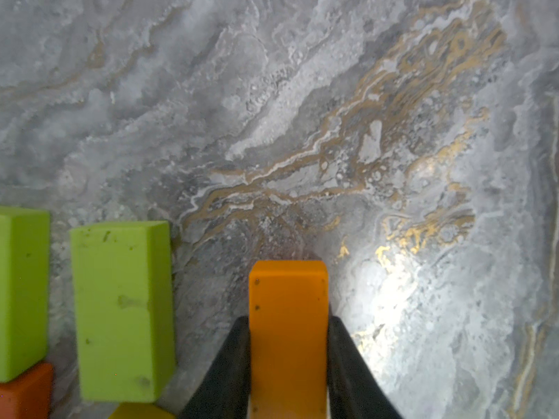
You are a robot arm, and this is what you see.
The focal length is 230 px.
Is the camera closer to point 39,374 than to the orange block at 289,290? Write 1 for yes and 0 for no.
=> 0
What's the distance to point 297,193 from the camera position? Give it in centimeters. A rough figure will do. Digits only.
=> 9
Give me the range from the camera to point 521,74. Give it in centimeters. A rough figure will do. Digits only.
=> 8
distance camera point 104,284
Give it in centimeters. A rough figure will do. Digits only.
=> 8
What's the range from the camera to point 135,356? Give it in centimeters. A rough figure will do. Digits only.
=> 9
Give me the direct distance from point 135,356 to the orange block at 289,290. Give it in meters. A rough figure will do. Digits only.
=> 0.06
